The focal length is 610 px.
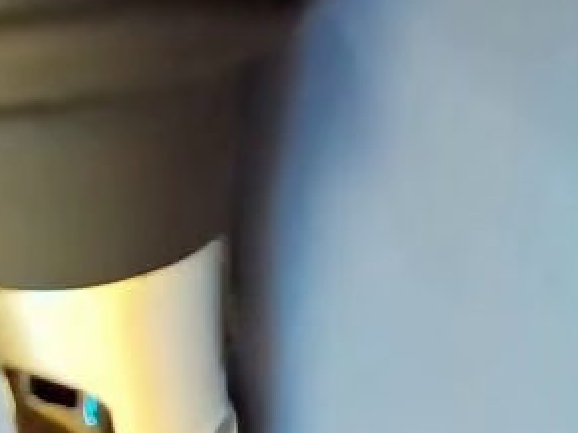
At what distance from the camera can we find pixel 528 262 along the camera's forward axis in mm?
107

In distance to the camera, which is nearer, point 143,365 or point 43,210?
point 43,210

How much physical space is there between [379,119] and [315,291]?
0.188 feet

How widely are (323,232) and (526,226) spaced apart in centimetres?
4.3

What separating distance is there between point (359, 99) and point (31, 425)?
0.273 ft

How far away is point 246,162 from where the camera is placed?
0.121 metres

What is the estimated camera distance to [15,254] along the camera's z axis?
0.291 ft

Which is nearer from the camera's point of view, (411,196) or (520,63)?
(520,63)

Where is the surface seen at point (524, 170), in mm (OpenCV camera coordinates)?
(40, -8, 100)

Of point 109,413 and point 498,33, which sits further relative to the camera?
point 109,413

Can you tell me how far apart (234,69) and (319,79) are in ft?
0.058

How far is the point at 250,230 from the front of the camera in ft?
0.423

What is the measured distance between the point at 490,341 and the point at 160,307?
64mm

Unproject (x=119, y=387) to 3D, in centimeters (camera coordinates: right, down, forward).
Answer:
(-2.8, 2.8, 10.6)

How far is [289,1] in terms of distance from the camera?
0.075 meters

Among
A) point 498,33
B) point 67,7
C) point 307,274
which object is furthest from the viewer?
point 307,274

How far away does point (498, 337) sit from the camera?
117mm

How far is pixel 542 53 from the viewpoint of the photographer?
0.088 m

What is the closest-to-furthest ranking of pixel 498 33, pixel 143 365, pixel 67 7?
pixel 67 7
pixel 498 33
pixel 143 365

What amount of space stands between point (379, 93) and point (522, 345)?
2.25 inches

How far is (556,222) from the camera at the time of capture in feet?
0.339

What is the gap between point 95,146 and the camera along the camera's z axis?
0.237ft

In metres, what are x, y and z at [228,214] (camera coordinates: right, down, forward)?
(-0.009, 0.000, 0.094)
